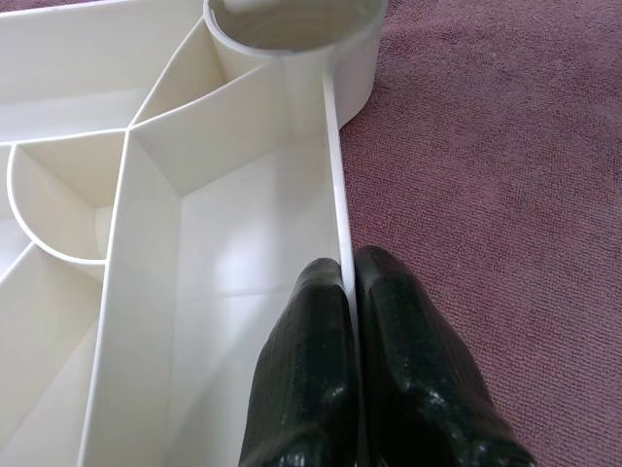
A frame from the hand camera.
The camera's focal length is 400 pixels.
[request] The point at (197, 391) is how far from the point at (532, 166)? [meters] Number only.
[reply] 0.135
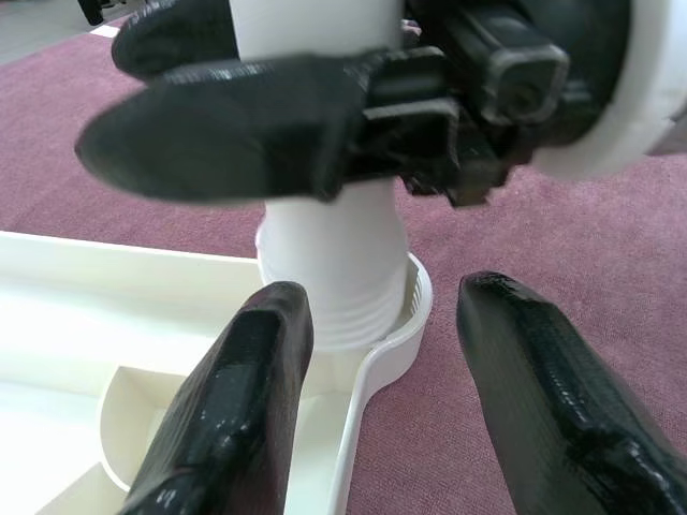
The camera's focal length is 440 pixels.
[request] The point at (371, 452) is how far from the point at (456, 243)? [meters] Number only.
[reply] 0.116
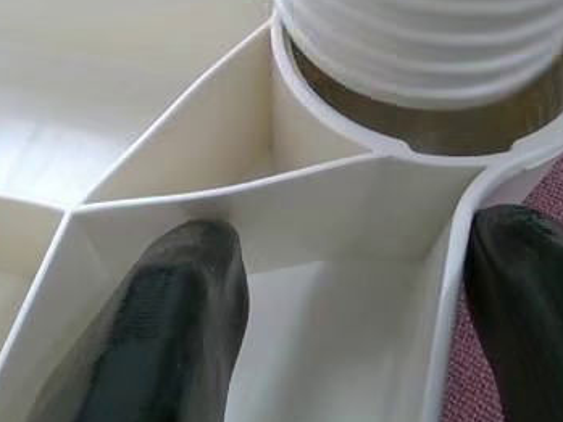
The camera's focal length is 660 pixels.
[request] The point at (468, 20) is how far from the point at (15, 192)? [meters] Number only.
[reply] 0.099
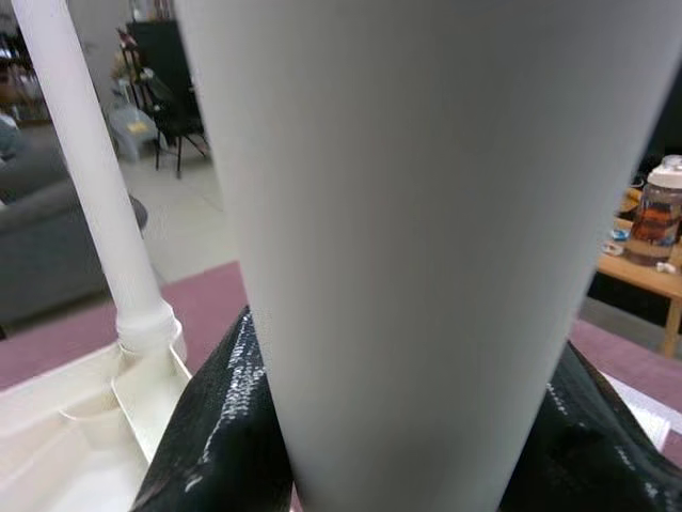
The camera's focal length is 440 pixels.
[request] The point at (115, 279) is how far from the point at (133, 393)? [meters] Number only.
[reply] 0.102
